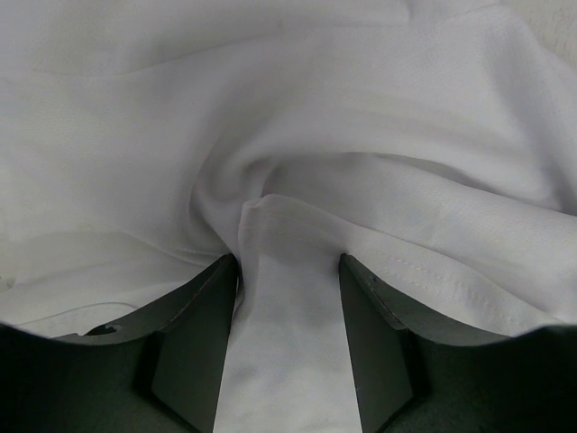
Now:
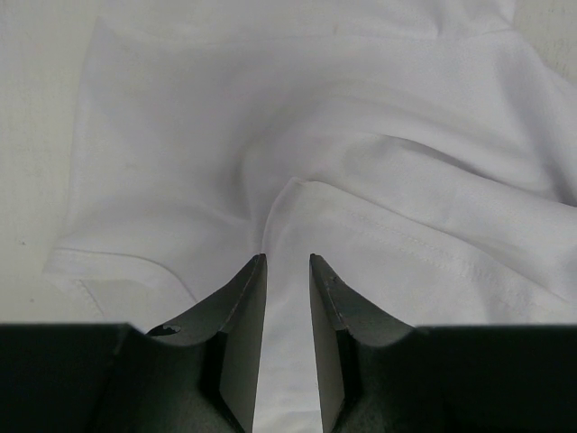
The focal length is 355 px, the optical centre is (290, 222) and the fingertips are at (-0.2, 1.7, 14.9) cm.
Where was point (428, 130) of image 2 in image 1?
[406, 135]
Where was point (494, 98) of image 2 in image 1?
[482, 90]
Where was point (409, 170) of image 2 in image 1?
[386, 183]
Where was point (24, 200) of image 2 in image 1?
out of view
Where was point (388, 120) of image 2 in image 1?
[357, 126]
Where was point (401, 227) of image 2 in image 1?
[381, 248]
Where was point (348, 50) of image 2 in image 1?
[301, 45]
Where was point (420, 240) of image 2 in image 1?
[404, 260]
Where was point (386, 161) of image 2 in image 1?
[358, 175]
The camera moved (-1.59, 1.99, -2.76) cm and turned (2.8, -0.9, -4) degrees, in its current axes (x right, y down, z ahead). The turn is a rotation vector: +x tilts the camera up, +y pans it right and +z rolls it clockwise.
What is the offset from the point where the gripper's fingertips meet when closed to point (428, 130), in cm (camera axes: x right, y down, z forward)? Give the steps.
Same point in image 1: (406, 135)
Lens distortion: small
Corrected for the turn = (406, 135) rotated by (-2.8, 0.9, 4) degrees = (416, 161)
Parallax in y = 161 - 130 = 31 px
Pixels from centre = 161 - 222 = -61 px
Depth = (focal length * move down - pixels from centre * move ahead) / parallax = (355 * 1.99 - (-61) * (-2.76)) / 31 = (706.45 - 168.36) / 31 = 538.09 / 31 = 17.4 cm
Right of the camera = (x - centre x) * depth / focal length = (428 - 290) * 17.4 / 355 = 6.8 cm
Down from the camera = (y - centre y) * depth / focal length = (130 - 222) * 17.4 / 355 = -4.5 cm
Offset = (right, down, depth) - fingertips = (6.8, -4.5, 17.4) - (-0.2, 1.7, 14.9) = (7.0, -6.2, 2.5) cm
Would closing now pinch that exact spot? no
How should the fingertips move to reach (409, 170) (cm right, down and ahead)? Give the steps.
Same point in image 1: (386, 183)
Lens distortion: small
Corrected for the turn = (386, 183) rotated by (-2.8, 0.9, 4) degrees = (394, 207)
Parallax in y = 207 - 170 = 37 px
Pixels from centre = 207 - 222 = -15 px
Depth = (focal length * move down - pixels from centre * move ahead) / parallax = (355 * 1.99 - (-15) * (-2.76)) / 37 = (706.45 - 41.4) / 37 = 665.05 / 37 = 18.0 cm
Right of the camera = (x - centre x) * depth / focal length = (409 - 290) * 18.0 / 355 = 6.0 cm
Down from the camera = (y - centre y) * depth / focal length = (170 - 222) * 18.0 / 355 = -2.6 cm
Offset = (right, down, depth) - fingertips = (6.0, -2.6, 18.0) - (-0.2, 1.7, 14.9) = (6.2, -4.3, 3.1) cm
Would closing now pinch that exact spot? no
